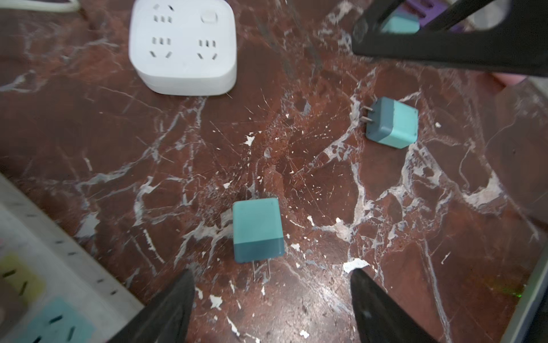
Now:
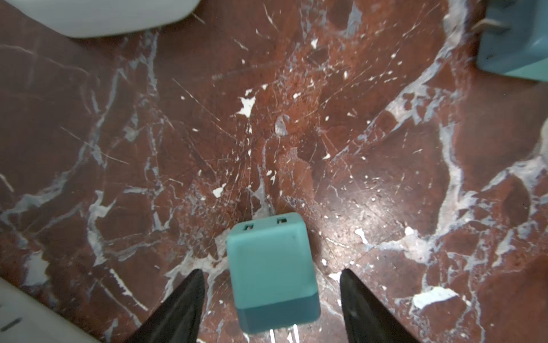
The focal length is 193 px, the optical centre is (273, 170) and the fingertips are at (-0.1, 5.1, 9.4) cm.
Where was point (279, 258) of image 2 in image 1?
[263, 215]
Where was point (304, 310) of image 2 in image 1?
[276, 247]
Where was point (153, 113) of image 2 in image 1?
[195, 137]
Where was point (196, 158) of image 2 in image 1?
[216, 164]
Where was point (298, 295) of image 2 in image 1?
[272, 237]
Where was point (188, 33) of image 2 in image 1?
[222, 101]
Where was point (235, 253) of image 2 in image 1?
[238, 209]
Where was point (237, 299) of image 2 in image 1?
[236, 238]
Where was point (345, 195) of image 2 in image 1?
[301, 195]
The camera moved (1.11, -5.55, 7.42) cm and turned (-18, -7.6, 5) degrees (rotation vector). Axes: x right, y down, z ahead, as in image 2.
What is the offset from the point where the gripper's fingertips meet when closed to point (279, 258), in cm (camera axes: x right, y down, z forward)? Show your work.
In image 1: (263, 215)
Lens distortion: small
Without the rotation = (263, 215) rotated by (18, 7.6, -5) degrees = (290, 153)
Shift in y = 153 - 258 = -105 px
Pixels from centre = 153 - 170 = -17 px
Depth = (focal length · move down - pixels from centre · move ahead) / shift = (193 · (-5.55) - (-17) · 7.42) / (-105) = (-1071.15 - (-126.14)) / (-105) = -945.01 / (-105) = 9.0 cm
Right of the camera ≈ 0.3 cm
Down from the camera ≈ 3.8 cm
Offset = (right, down, depth) - fingertips = (0.3, 3.8, 9.0) - (-0.1, 5.1, 9.4) = (0.4, -1.3, -0.4) cm
Between the fingers? maybe
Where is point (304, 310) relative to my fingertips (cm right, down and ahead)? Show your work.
In image 1: (276, 247)
Lens distortion: small
Without the rotation = (276, 247) rotated by (18, 7.6, -5) degrees = (305, 182)
Shift in y = 182 - 310 = -128 px
Pixels from centre = 182 - 170 = 12 px
Depth = (focal length · move down - pixels from centre · move ahead) / shift = (193 · (-5.55) - 12 · 7.42) / (-128) = (-1071.15 - 89.04) / (-128) = -1160.19 / (-128) = 9.1 cm
Right of the camera ≈ 1.5 cm
Down from the camera ≈ 6.1 cm
Offset = (right, down, depth) - fingertips = (1.5, 6.1, 9.1) - (-0.1, 5.1, 9.4) = (1.6, 1.0, -0.3) cm
Between the fingers? yes
